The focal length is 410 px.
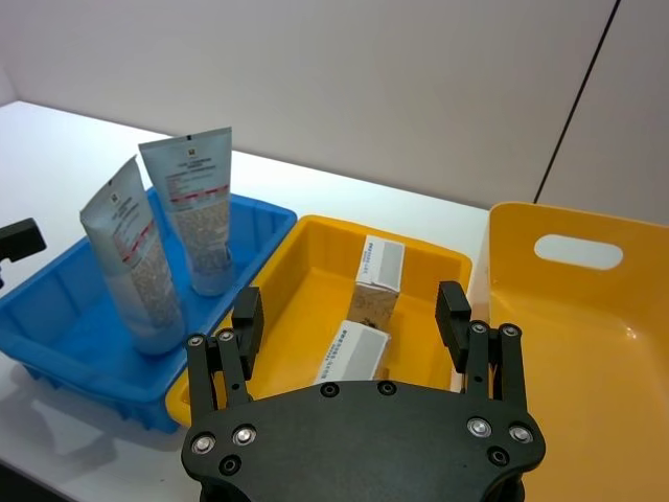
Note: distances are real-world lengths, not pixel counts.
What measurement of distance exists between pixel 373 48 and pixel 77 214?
1.446 ft

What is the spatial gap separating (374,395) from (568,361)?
0.355 meters

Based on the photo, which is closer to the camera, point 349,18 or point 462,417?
point 462,417

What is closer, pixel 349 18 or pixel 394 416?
pixel 394 416

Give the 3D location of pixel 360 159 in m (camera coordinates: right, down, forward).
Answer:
(0.035, -0.136, 0.619)

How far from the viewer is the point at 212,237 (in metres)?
0.382

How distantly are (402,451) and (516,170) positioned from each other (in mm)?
501

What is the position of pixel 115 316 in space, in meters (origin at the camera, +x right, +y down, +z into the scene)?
(-0.220, 0.066, 0.406)

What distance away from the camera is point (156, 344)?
1.188 ft

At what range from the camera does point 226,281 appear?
42.3 centimetres

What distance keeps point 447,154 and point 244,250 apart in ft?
0.979

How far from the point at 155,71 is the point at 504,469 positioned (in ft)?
2.364

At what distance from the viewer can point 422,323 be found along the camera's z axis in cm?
41.5

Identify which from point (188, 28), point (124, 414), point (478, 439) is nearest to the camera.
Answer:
point (478, 439)

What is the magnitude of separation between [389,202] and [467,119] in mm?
148

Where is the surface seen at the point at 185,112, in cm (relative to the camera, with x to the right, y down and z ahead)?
(-25.0, -22.8, 67.6)

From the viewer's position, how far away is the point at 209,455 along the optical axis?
10.4 centimetres

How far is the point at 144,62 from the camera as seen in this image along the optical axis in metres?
0.641

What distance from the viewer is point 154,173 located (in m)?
0.328

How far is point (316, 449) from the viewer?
0.104 metres

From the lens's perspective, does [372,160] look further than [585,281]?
Yes

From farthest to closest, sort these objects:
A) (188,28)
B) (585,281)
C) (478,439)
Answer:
(188,28)
(585,281)
(478,439)

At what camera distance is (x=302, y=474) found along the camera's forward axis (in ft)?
0.322
